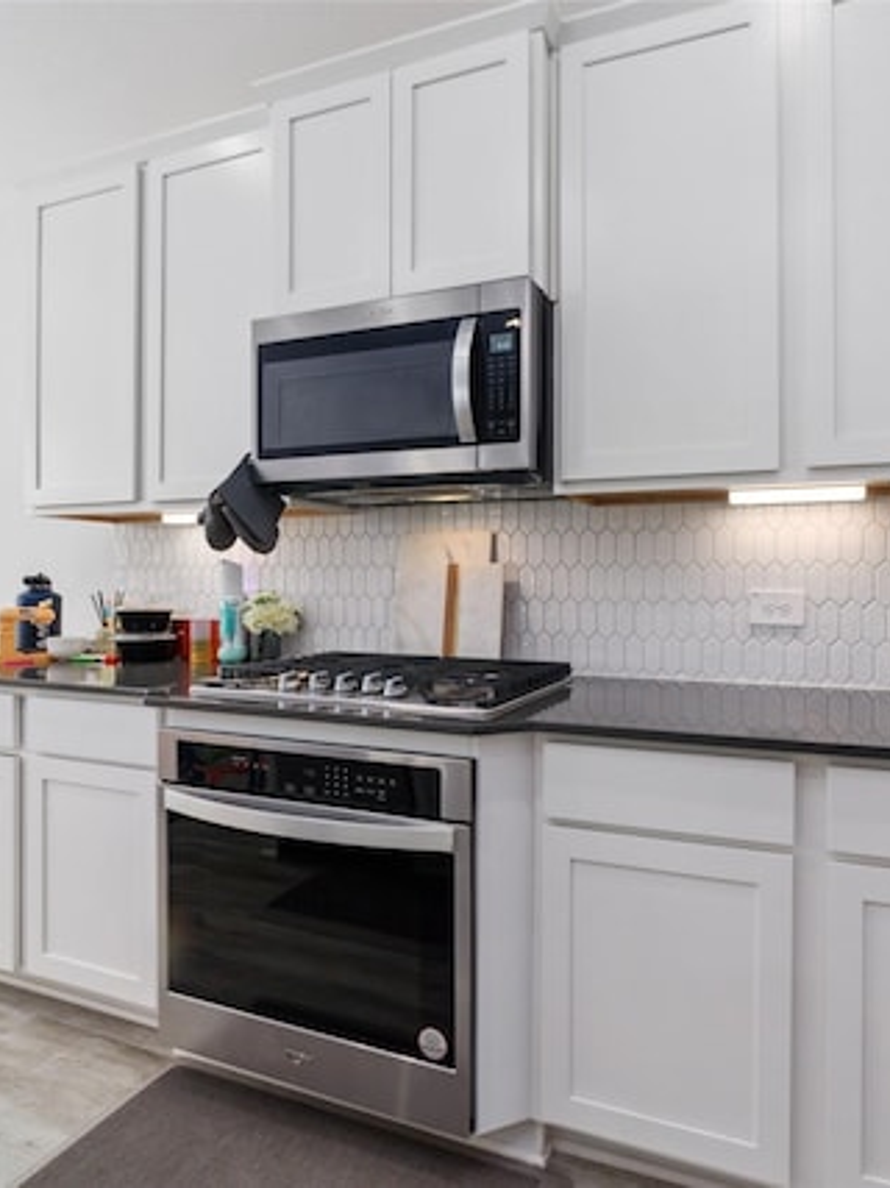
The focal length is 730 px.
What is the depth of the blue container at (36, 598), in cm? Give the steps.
Edges: (36, 573), (43, 650)
Actual span ≈ 27.1 cm
Apparent span = √((43 − 36)² + (650 − 573)²) = 77 px
Distance = focal length × actual span ÷ apparent span = 730 × 27.1 ÷ 77 = 256.9 cm
